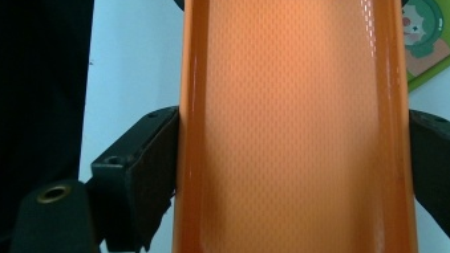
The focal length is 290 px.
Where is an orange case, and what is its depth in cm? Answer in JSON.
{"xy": [295, 180], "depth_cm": 8.6}
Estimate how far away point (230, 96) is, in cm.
9.0
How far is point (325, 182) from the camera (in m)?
0.09
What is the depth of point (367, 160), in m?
0.09
